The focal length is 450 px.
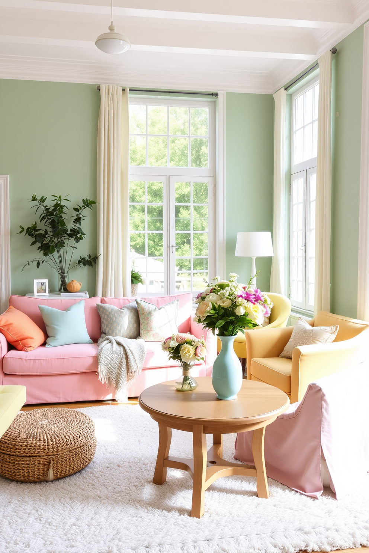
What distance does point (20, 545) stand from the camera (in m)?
2.03

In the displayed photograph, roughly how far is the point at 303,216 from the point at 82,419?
342cm

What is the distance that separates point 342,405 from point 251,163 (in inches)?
158

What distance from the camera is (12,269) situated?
532cm

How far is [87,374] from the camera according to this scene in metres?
3.92

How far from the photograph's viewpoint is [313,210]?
16.2 feet

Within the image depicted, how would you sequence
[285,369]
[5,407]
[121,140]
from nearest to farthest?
[5,407], [285,369], [121,140]

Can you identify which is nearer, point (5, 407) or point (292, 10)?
point (5, 407)

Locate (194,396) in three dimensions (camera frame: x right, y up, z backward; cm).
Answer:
(6, -68, -254)

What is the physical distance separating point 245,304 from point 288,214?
3465 mm

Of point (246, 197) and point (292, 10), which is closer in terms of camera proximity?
point (292, 10)

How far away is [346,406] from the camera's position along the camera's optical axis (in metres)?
2.49

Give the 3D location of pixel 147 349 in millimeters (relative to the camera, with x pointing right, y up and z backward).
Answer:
(-338, -667, -4066)

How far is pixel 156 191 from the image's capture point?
18.9ft

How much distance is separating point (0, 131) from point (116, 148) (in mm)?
1358

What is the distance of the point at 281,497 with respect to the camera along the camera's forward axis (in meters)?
2.40

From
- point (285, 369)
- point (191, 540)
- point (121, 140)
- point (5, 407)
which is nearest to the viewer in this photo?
point (191, 540)

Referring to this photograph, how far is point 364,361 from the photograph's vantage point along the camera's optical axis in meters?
3.43

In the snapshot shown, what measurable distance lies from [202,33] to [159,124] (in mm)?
1411

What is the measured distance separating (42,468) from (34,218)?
3.43m

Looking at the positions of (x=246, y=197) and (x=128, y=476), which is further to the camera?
(x=246, y=197)

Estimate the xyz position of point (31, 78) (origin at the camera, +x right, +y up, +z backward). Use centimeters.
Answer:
(-180, 234, -526)

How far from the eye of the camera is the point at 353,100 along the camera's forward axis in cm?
396
